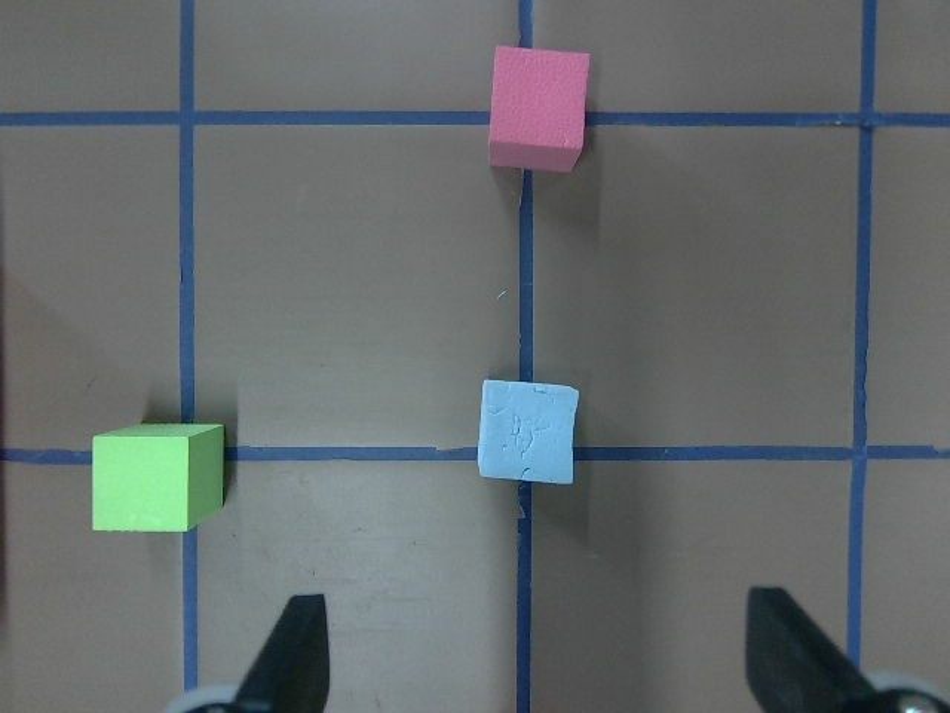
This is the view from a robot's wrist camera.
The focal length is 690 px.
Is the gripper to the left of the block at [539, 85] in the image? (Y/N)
Y
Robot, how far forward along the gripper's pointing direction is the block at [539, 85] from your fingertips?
29.1 cm
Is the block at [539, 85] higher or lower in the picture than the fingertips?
higher
